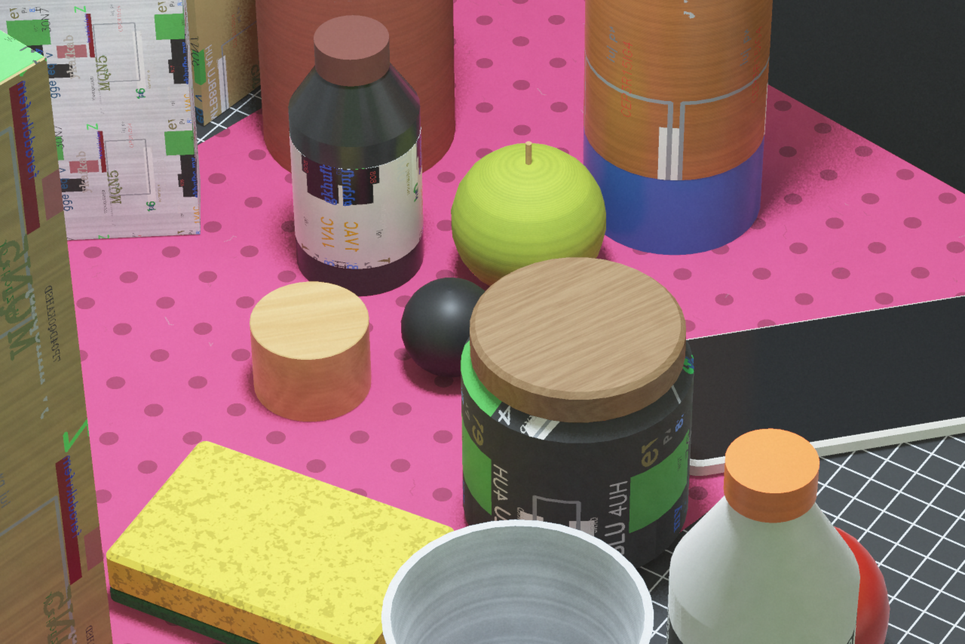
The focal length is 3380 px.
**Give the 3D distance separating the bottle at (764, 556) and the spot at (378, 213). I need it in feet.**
1

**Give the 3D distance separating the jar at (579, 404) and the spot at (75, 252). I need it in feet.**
1

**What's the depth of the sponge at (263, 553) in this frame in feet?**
4

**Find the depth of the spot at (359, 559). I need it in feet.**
4

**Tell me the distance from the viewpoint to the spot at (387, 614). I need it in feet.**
4

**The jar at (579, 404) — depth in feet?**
4

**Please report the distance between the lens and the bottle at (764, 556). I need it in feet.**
4

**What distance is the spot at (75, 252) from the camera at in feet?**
5

